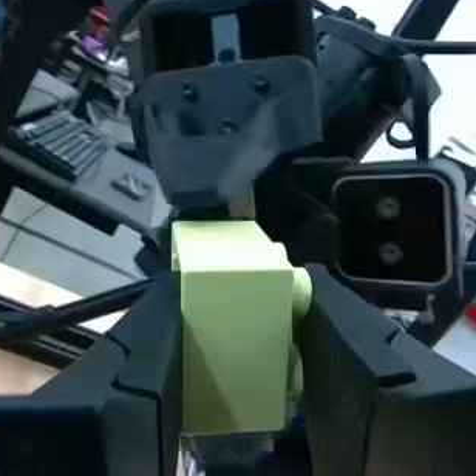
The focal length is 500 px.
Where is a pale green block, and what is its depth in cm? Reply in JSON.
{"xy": [234, 266], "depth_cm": 8.8}
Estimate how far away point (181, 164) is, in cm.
13.5
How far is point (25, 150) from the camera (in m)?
0.97
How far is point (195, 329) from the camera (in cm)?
8.8
